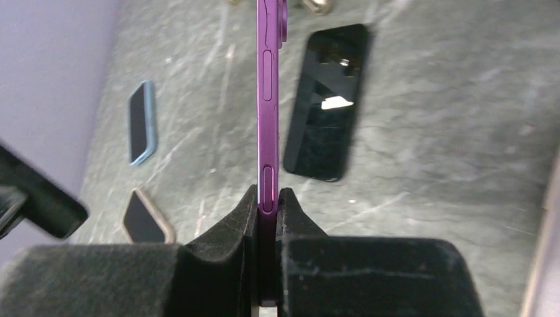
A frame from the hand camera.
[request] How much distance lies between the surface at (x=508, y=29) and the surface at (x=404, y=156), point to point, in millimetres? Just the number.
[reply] 110
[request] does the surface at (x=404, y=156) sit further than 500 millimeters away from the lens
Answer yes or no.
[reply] No
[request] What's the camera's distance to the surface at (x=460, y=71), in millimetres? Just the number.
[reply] 213
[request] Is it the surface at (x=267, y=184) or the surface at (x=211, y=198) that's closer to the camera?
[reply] surface at (x=267, y=184)
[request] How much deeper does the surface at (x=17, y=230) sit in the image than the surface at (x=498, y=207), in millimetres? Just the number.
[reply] 474
